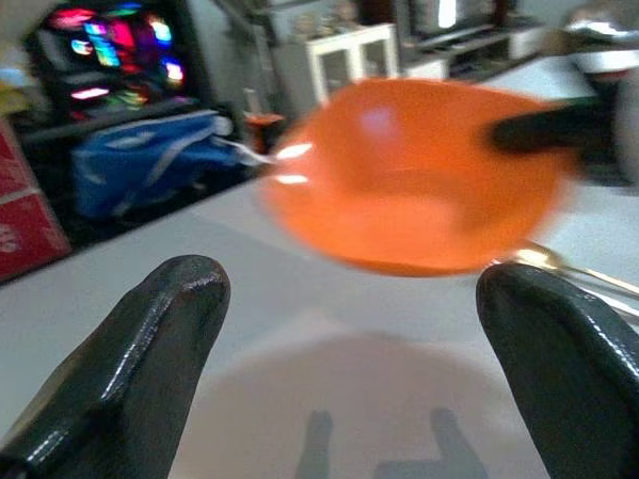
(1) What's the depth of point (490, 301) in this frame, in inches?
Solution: 3.8
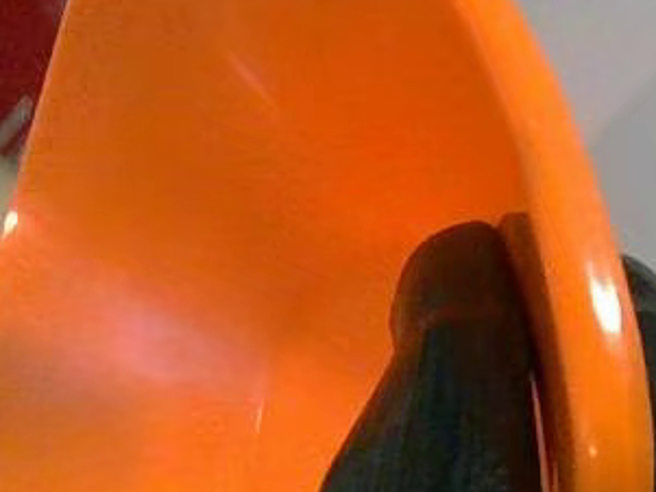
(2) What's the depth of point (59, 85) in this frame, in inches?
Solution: 6.6
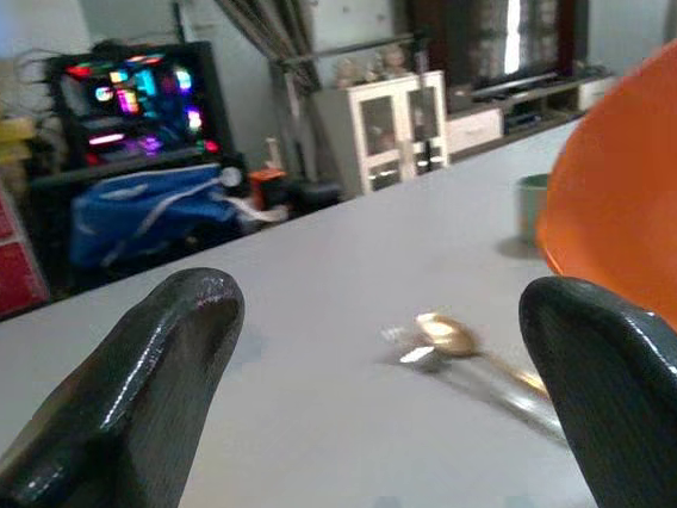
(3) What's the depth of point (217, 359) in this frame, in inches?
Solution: 3.6
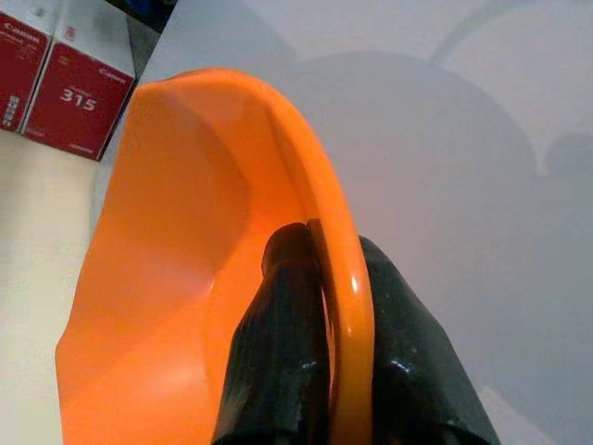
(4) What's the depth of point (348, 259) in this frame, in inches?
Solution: 2.4
